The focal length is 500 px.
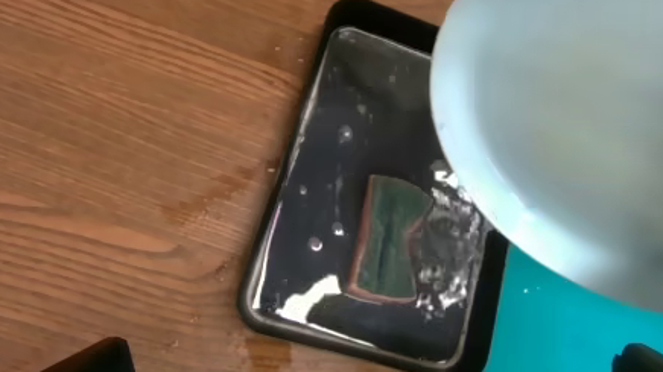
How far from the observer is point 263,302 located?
1.203 ft

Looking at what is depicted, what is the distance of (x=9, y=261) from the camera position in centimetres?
36.1

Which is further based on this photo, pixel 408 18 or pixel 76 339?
pixel 408 18

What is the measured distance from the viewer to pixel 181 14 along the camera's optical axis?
41.8 centimetres

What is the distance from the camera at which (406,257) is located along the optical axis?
389 millimetres

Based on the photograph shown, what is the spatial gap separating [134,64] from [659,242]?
0.380 m

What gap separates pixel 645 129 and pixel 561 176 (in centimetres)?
4.2

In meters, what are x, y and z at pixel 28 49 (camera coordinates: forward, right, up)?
(0.396, -0.229, 0.104)

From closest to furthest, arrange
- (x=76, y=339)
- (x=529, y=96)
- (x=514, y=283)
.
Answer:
(x=529, y=96) → (x=76, y=339) → (x=514, y=283)

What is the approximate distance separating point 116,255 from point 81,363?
31.0 cm

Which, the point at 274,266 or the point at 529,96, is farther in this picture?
the point at 274,266

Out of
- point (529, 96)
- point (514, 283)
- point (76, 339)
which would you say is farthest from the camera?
point (514, 283)

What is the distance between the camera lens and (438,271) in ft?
1.279

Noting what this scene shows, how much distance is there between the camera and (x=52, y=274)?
1.189 feet

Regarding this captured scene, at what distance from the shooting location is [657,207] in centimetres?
21.3

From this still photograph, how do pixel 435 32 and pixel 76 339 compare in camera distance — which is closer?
pixel 76 339

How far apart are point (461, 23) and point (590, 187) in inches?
3.95

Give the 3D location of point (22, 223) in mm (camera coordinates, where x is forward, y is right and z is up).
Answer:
(368, -218, -27)

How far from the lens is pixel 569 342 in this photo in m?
0.397

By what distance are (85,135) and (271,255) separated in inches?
6.53

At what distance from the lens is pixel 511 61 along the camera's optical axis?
20.7 centimetres

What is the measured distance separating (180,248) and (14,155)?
0.136 meters

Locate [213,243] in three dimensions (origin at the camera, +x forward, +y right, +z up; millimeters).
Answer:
(381, -87, -44)
